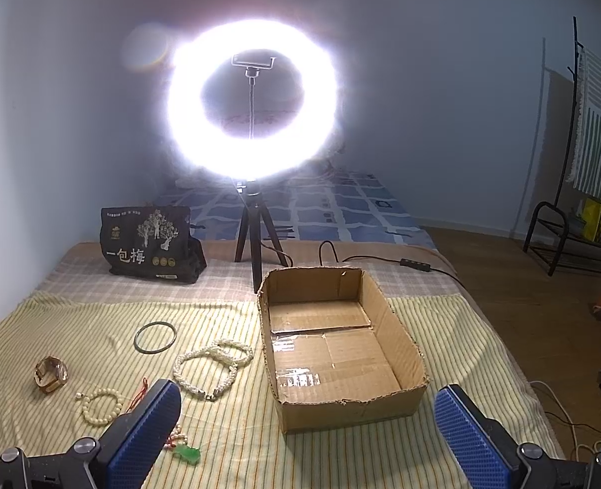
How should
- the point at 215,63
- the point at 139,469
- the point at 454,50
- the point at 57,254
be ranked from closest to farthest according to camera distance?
the point at 139,469 → the point at 215,63 → the point at 57,254 → the point at 454,50

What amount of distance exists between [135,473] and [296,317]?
0.42 meters

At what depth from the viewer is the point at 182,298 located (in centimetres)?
52.5

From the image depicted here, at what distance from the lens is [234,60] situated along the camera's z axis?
0.43 metres

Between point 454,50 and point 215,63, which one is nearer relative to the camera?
point 215,63

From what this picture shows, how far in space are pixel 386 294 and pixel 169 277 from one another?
0.42 meters

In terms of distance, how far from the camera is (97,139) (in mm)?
769

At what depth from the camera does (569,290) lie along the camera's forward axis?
4.118 feet

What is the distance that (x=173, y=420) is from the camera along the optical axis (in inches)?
3.44

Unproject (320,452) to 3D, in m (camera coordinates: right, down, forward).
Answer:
(0.021, 0.216, 0.269)

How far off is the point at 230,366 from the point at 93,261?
522 millimetres

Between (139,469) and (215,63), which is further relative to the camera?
(215,63)

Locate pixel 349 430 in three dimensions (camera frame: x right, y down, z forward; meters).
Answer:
(0.056, 0.205, 0.295)

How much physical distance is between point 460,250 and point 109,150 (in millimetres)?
1771

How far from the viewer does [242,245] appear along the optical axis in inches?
25.17

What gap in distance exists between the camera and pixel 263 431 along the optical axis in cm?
29.2

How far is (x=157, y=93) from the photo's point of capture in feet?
3.64

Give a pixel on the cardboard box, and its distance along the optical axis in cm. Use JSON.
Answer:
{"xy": [343, 340], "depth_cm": 43.0}
